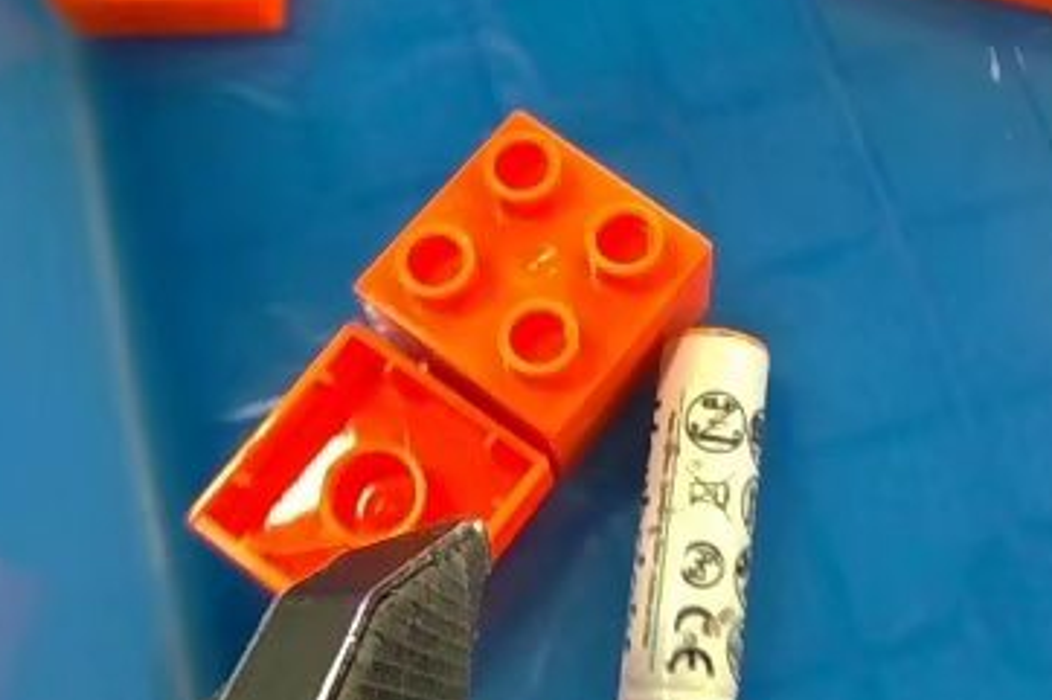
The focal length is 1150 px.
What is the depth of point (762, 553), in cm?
14.7
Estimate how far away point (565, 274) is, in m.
0.14
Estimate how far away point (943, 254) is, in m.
0.16
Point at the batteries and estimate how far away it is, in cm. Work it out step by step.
Location: (701, 532)
Edge pixels: (640, 521), (753, 532)
Size in the image = sqrt((753 - 640)^2 + (532 - 521)^2) = 114 px
True size: about 1.4 cm
Distance = focal length * true size / size in the image = 1150 * 1.4 / 114 = 14.1 cm
